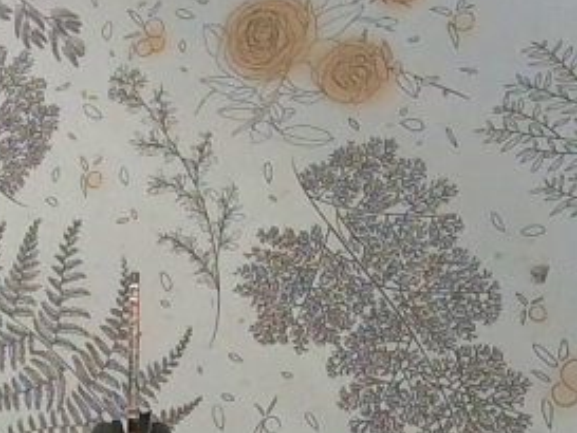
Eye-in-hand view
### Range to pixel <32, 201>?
The camera is 35.9 cm from pixel <32, 201>.

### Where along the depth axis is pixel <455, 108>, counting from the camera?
About 33.0 cm from the camera.

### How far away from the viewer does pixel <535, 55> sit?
It's roughly 33.0 cm from the lens.

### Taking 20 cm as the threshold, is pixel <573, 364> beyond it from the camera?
yes

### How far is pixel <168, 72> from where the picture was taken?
Depth: 36.3 cm.

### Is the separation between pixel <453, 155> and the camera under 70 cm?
yes

